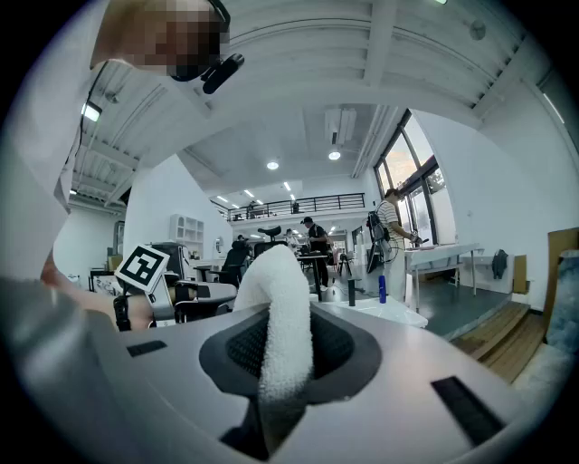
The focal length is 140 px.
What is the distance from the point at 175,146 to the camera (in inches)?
60.06

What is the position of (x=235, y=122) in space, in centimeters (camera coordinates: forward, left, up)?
(141.6, 73.8, 143.4)

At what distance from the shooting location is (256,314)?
0.258ft

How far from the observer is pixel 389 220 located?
1580 millimetres

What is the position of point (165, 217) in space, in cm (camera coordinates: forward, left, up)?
(264.4, 314.3, 38.0)

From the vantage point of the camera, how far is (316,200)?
677.0 centimetres

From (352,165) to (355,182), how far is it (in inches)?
35.26

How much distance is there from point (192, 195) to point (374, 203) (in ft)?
23.16

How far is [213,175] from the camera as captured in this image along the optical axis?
5.70 m

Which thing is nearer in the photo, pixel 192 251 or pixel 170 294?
pixel 170 294

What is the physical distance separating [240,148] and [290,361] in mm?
6224

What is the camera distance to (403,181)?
3696 mm

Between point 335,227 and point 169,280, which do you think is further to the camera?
point 335,227

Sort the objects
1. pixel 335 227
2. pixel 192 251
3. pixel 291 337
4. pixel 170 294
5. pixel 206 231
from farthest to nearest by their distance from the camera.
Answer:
pixel 335 227, pixel 206 231, pixel 192 251, pixel 170 294, pixel 291 337

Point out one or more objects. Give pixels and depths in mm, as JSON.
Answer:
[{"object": "white table", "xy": [390, 308], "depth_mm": 668}, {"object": "small blue bottle", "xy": [381, 288], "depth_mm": 783}]

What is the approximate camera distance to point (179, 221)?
304.7 centimetres

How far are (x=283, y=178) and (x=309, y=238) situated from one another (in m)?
4.63

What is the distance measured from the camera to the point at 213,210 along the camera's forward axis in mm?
4660
